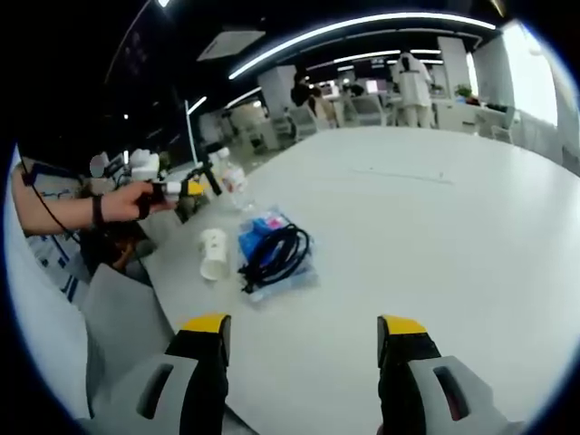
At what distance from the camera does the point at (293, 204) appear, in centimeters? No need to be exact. Somewhere near 46 cm.
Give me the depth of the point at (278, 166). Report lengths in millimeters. Roughly 741 mm.
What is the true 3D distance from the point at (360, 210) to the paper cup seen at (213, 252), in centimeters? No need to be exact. ~29 cm
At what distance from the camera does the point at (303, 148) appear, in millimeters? Maybe 864 mm.
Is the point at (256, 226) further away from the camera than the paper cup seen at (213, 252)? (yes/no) yes
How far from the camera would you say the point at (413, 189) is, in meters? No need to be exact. Roughly 0.37 m from the viewpoint.
